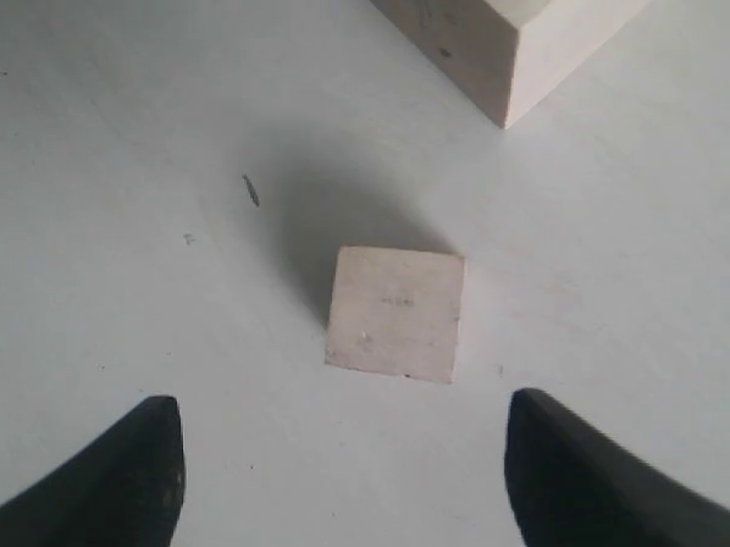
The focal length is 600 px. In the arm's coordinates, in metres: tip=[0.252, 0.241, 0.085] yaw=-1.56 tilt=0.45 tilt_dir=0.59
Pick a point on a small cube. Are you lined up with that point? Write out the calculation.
Small cube: pixel (394, 318)
Where the gripper would land: (391, 386)
Offset right in the image: about 0.000 m
Offset up in the image: about 0.020 m
Image right, in the arm's axes = (cos(yaw), sin(yaw)) = (cos(-1.56), sin(-1.56)) = (0.011, -1.000)
Image up, in the arm's axes = (-sin(yaw), cos(yaw)) = (1.000, 0.011)
Move = offset right * image right + offset up * image up = 0.000 * (0.011, -1.000) + 0.020 * (1.000, 0.011) = (0.020, 0.000) m
Target = tip + move = (0.252, 0.241) + (0.020, 0.000) = (0.272, 0.241) m
Length of the move = sqrt(0.020^2 + 0.000^2) = 0.02000 m
Lined up (within 0.02 m)? 0.02000 >= 0.02, so no
